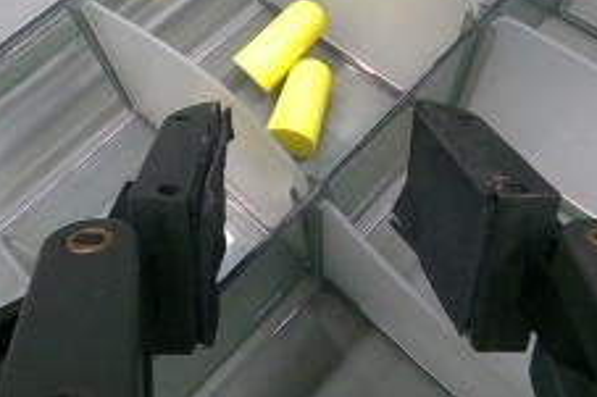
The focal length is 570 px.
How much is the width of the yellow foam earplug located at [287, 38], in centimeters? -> ~1.1 centimeters
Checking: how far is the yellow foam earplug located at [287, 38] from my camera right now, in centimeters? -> ~13.9 centimeters
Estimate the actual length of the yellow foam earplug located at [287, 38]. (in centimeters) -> ~2.5 centimeters
